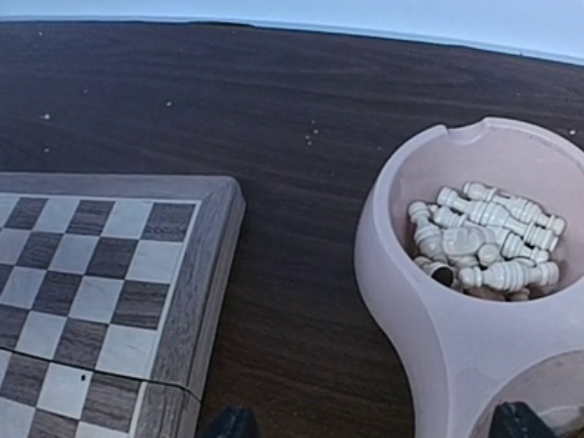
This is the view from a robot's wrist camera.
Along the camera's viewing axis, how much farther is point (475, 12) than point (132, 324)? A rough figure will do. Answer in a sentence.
Point (475, 12) is farther from the camera than point (132, 324) by 6 inches.
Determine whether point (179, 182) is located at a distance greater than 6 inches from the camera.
yes
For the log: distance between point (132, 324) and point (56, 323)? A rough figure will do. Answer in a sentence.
The straight-line distance between point (132, 324) and point (56, 323) is 2 inches.
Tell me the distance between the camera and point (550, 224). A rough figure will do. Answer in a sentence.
The camera is separated from point (550, 224) by 11 inches.
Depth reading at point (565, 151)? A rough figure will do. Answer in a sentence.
From the viewpoint of this photo, point (565, 151) is 10 inches away.
